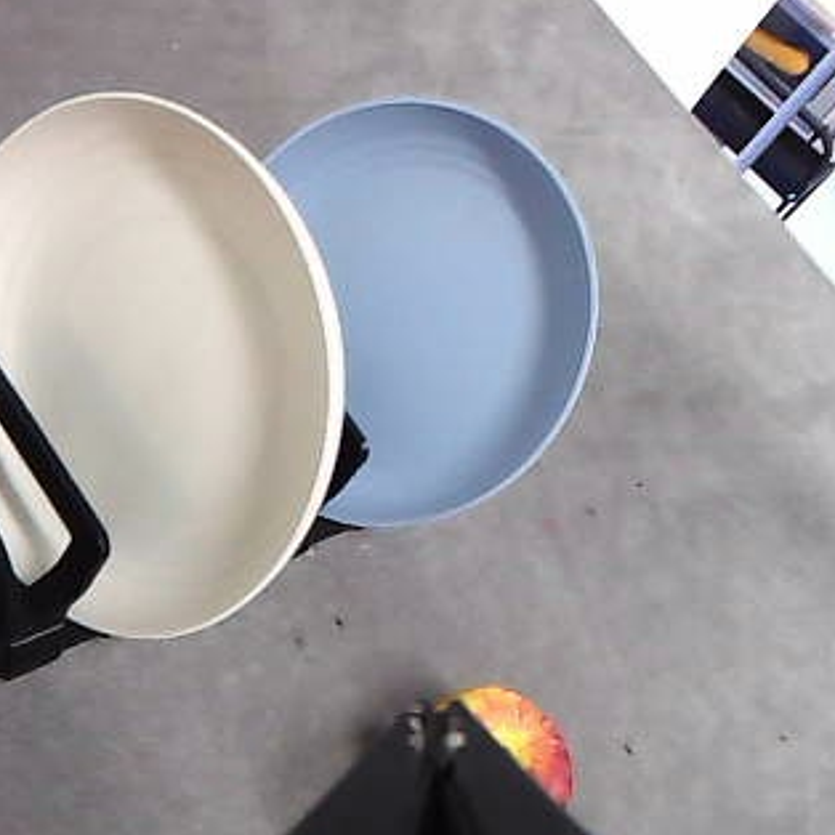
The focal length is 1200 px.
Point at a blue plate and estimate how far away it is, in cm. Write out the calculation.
Position in the image: (453, 238)
Edges: (413, 99), (478, 500)
Span in the image = √((478 - 413)² + (500 - 99)²) = 406 px
Real span ≈ 18.8 cm
Distance = focal length · real span / span in the image = 1200 · 18.8 / 406 = 55.6 cm
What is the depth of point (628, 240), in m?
0.885
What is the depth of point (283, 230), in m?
0.413
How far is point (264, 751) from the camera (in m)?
0.515
